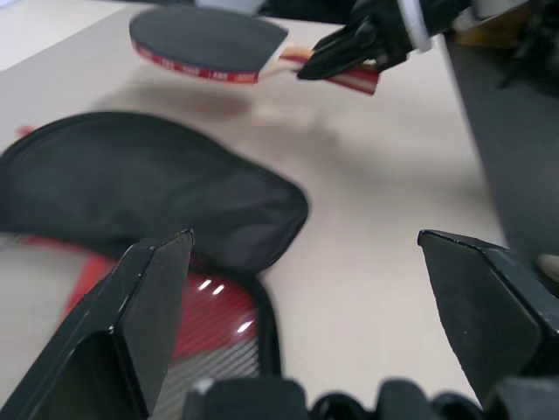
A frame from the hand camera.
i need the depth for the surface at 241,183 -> It's about 290 millimetres away.
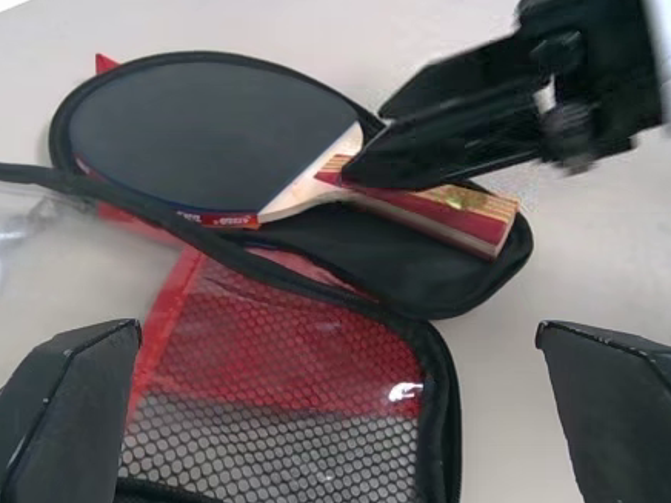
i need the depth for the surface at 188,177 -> It's about 306 millimetres away.
